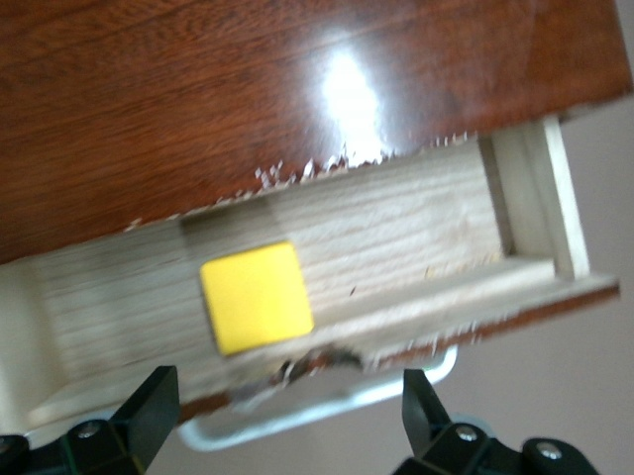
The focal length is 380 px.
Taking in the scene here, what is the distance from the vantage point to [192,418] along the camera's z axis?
0.618 feet

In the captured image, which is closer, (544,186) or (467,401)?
(544,186)

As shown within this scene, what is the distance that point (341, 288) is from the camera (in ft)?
0.843

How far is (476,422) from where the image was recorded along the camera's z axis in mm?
363

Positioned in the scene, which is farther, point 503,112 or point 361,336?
point 361,336

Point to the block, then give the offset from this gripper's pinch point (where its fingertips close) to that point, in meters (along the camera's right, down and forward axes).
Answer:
(258, 297), offset (-0.021, -0.029, 0.038)

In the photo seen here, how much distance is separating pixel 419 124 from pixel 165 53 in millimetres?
114

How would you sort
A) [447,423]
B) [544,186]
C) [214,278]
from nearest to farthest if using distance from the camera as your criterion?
[447,423], [214,278], [544,186]

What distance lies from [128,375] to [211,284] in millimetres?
85

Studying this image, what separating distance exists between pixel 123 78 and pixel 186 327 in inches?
6.01

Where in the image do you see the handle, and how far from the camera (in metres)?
(328, 412), 0.230 metres

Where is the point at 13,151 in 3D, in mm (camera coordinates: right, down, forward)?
(-126, -36, 156)

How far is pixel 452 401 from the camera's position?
14.95 inches

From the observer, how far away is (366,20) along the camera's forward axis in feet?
0.556

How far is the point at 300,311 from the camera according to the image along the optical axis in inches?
8.07

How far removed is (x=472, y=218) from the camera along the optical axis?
0.868 feet

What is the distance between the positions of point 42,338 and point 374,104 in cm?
23.2

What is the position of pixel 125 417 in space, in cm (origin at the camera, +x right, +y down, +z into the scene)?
(-5.9, 5.4, 11.5)

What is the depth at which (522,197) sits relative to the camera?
0.812 ft
